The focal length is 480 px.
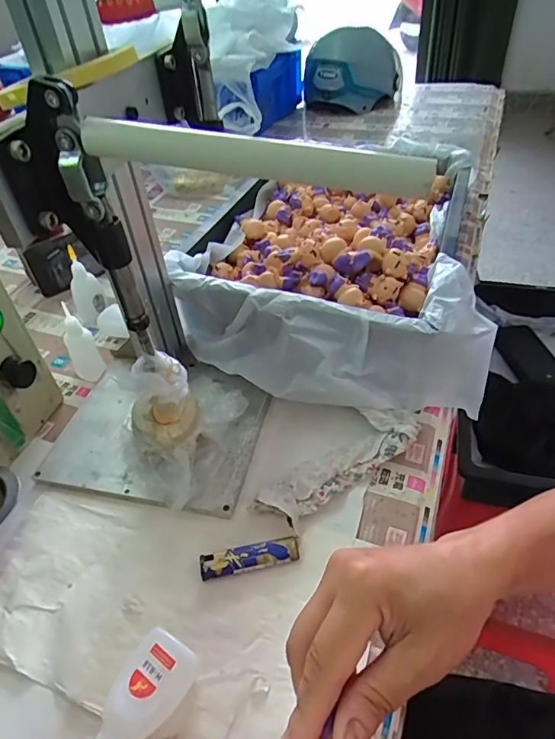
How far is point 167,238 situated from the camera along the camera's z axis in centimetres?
80.4

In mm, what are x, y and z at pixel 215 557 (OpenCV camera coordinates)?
(-51, 154, 390)

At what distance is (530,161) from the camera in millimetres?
2238

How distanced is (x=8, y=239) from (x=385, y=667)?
31.6 centimetres

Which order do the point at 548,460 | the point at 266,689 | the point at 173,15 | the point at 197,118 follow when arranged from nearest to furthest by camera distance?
the point at 266,689, the point at 173,15, the point at 197,118, the point at 548,460

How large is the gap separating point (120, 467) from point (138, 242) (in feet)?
0.709

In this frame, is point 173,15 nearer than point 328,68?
Yes

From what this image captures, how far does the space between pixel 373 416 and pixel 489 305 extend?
1.744 ft

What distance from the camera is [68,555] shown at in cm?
40.9

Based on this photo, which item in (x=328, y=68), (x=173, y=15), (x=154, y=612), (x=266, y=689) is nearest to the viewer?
(x=266, y=689)

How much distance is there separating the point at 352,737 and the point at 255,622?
157mm

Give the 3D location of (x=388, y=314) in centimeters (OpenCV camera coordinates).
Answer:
(10.8, -5.4, 46.6)

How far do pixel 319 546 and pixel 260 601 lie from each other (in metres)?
0.065

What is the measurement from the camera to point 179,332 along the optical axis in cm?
56.0

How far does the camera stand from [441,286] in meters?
0.488

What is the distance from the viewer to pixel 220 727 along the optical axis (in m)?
0.319

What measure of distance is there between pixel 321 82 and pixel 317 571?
1.143 m

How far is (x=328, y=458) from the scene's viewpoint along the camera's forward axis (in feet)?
1.500

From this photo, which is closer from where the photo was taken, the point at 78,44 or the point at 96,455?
the point at 78,44

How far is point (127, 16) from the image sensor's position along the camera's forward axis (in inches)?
16.79

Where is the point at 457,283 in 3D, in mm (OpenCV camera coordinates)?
(186, -89, 491)

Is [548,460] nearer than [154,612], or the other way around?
[154,612]

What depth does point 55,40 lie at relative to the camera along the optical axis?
0.324 meters
